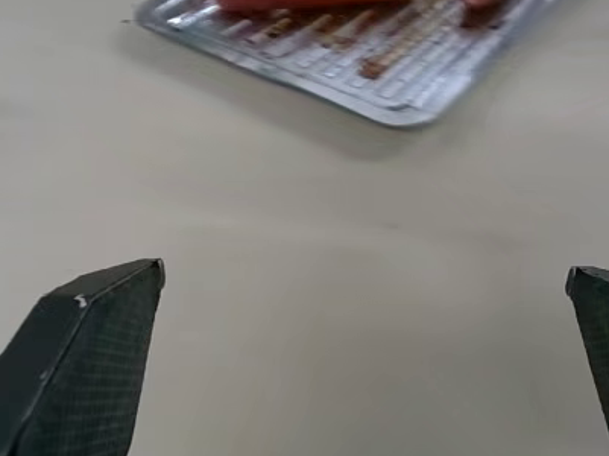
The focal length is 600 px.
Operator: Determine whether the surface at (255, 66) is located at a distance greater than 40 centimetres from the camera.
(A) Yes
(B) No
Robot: (B) No
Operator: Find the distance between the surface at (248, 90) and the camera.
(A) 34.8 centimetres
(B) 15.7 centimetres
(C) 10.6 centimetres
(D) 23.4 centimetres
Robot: (D) 23.4 centimetres
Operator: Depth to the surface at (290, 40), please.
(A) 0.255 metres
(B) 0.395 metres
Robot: (A) 0.255 metres
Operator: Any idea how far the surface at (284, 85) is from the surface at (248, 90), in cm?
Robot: 1.4 centimetres
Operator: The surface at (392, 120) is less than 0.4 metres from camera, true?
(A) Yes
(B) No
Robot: (A) Yes
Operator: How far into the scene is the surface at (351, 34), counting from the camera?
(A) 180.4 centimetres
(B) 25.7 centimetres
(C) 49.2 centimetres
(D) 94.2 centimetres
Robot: (B) 25.7 centimetres
